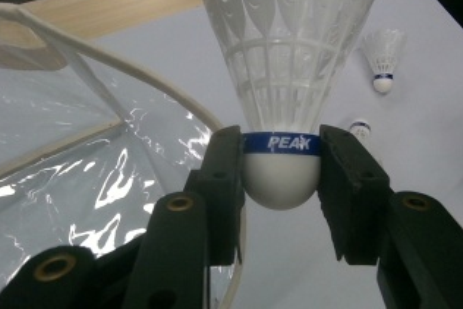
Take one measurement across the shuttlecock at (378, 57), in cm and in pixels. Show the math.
Physical span ≈ 4.6 cm
Edges: (363, 53), (395, 63)
Span in pixels = √((395 - 363)² + (63 - 53)²) = 34 px
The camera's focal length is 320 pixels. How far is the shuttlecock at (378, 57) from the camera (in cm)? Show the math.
Depth = focal length × physical span / span in pixels = 320 × 4.6 / 34 = 43.3 cm
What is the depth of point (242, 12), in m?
0.080
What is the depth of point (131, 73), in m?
0.168
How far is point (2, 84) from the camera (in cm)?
34.1
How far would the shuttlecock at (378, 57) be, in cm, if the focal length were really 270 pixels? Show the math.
Depth = focal length × physical span / span in pixels = 270 × 4.6 / 34 = 36.5 cm
